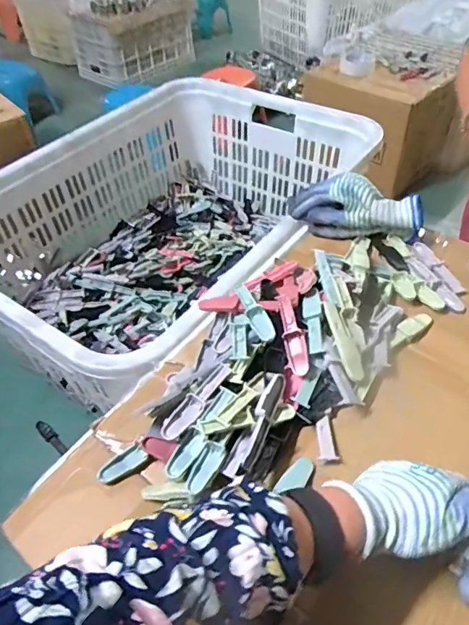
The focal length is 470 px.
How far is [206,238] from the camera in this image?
1.26 m

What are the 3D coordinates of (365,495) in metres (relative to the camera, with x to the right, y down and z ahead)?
(0.100, 0.140, 0.355)

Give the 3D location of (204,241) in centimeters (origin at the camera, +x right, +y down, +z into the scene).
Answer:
(-8.0, -18.7, 123.7)

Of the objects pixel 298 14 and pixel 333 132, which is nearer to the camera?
pixel 333 132

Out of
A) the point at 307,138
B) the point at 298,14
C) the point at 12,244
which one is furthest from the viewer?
the point at 298,14

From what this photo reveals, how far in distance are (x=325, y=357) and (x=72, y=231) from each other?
0.80m

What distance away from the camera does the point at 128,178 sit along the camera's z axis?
119.9 centimetres

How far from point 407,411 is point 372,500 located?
279 millimetres

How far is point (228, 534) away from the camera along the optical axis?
286mm

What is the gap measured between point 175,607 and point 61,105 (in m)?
2.13

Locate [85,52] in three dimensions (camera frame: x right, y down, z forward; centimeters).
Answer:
(-72.8, -126.8, 227.0)

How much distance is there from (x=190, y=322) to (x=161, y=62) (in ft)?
7.02

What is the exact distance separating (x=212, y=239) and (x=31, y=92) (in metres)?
1.16

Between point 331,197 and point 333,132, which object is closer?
point 331,197

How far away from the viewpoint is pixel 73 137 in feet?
3.34

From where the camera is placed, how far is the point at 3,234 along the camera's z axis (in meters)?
0.97

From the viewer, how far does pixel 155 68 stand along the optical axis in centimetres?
232.6

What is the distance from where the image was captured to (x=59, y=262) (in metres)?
1.09

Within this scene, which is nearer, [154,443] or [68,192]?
[154,443]

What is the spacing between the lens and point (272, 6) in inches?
88.93

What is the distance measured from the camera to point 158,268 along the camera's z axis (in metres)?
1.16

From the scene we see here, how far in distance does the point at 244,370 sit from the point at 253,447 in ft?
0.30

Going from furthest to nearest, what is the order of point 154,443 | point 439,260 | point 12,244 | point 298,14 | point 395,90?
point 298,14 → point 395,90 → point 12,244 → point 439,260 → point 154,443
